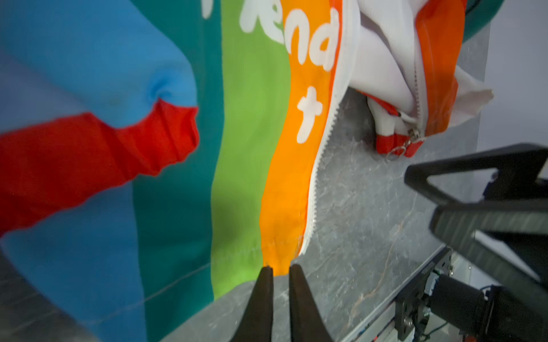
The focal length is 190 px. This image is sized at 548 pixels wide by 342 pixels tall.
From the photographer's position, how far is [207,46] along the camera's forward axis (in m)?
0.079

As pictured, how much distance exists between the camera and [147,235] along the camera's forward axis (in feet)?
0.272

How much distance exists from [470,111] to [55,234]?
11.87 inches

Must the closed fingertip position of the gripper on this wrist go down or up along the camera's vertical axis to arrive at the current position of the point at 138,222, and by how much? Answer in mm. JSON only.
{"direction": "up", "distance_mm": 30}

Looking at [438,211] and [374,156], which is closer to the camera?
[438,211]

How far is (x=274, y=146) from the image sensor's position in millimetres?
115

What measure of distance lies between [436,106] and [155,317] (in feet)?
0.785

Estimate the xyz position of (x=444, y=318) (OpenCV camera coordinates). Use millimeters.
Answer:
(252, 212, 290)

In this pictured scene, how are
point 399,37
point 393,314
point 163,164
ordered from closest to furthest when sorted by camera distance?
point 163,164 < point 399,37 < point 393,314

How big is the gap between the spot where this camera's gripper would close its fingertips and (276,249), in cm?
4.0

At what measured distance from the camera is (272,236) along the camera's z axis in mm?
132

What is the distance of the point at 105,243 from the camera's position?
0.073 meters

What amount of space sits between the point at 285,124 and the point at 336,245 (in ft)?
0.424

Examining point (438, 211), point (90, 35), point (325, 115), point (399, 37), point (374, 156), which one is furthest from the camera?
point (374, 156)

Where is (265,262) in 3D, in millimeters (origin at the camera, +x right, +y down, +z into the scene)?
(-8, 60, 130)

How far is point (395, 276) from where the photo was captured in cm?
26.3

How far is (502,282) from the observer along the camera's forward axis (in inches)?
3.46

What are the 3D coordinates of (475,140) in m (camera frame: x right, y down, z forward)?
(0.433, -0.057, 0.421)

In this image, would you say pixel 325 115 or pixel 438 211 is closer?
pixel 438 211

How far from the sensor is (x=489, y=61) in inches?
16.25

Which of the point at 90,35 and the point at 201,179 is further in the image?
the point at 201,179

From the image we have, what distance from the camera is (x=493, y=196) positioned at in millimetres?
136

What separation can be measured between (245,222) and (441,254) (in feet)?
1.364

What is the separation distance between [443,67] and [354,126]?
3.09 inches

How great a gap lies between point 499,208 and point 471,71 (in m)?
0.421

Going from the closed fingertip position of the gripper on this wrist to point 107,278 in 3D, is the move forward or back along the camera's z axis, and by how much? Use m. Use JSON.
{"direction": "back", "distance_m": 0.019}

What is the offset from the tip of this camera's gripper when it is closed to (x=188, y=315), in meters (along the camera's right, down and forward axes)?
(-0.046, 0.021, 0.006)
